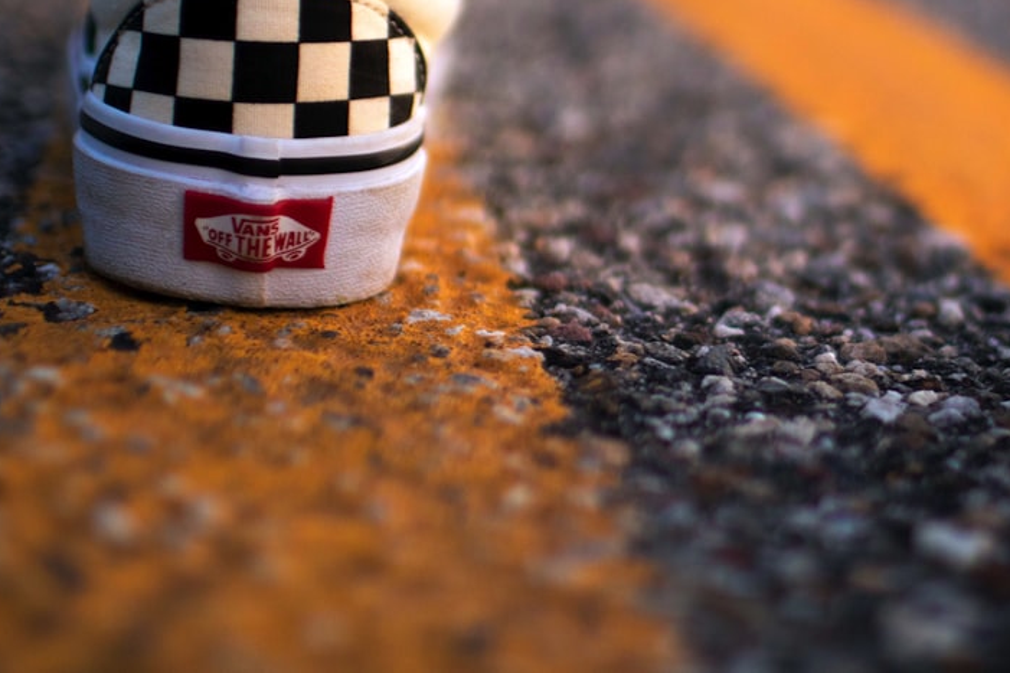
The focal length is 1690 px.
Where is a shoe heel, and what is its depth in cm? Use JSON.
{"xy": [244, 229], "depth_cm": 35.7}
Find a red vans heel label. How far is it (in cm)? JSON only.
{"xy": [255, 232], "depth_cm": 35.7}
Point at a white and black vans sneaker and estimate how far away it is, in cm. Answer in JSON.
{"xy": [257, 105], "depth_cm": 35.4}
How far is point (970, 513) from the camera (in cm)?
31.9
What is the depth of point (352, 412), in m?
0.332
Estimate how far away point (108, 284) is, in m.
0.370
